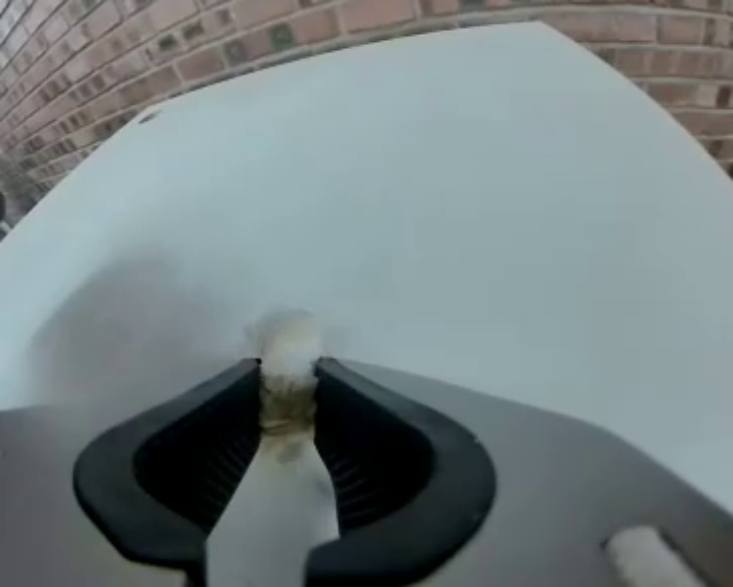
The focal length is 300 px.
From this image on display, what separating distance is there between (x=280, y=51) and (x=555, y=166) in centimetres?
48.7

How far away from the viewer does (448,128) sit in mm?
225

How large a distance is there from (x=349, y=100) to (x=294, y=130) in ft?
0.237

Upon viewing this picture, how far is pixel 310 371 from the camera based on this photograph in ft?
0.365

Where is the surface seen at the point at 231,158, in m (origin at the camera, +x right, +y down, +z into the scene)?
(-0.133, -0.133, 0.264)

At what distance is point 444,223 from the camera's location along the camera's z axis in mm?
176

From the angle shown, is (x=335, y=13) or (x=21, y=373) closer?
(x=21, y=373)

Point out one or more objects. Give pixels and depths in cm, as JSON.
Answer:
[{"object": "small crumpled white tissue", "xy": [288, 353], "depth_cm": 11.0}]

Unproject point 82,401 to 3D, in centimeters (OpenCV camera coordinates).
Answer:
(-17.1, 8.2, 14.3)

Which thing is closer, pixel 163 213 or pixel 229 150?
pixel 163 213

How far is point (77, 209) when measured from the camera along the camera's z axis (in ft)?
0.906

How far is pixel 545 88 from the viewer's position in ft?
0.770

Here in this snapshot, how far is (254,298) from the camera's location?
170mm

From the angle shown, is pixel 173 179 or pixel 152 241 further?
pixel 173 179

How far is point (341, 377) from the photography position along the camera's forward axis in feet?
0.333

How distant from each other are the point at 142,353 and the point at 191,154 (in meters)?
0.250

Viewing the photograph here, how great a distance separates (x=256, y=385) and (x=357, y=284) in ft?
0.257

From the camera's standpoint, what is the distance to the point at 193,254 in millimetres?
198
